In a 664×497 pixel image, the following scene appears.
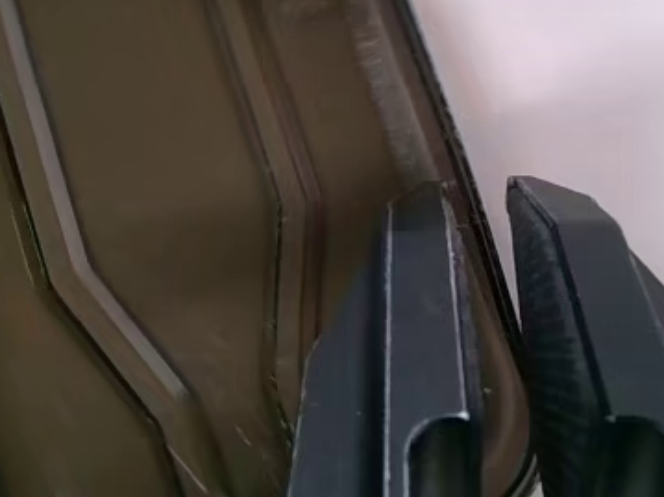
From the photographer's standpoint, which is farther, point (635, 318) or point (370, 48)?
point (370, 48)

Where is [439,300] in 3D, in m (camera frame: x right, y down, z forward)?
(0.010, 0.005, 0.071)

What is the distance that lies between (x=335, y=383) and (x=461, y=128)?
54mm

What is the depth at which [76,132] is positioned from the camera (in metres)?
0.107

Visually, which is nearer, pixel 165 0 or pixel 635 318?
pixel 635 318

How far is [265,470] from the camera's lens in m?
0.098

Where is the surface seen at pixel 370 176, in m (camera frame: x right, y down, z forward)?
(0.006, -0.010, 0.104)

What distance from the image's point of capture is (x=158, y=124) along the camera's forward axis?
4.19 inches

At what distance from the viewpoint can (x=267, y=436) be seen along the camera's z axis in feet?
0.322

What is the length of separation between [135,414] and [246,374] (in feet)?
0.050

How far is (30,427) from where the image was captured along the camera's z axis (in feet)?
0.327

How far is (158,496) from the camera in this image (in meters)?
0.098

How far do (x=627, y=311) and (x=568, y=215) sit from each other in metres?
0.015

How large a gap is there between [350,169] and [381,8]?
2.5 centimetres

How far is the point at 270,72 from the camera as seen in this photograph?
106 millimetres

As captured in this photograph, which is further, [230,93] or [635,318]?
[230,93]

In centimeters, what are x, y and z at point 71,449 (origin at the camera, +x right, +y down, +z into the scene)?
(-3.4, 2.6, 9.9)

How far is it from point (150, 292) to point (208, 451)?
0.073 feet

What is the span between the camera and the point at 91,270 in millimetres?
103

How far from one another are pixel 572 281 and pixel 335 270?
3.8 centimetres

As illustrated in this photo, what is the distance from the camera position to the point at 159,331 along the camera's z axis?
0.101 meters
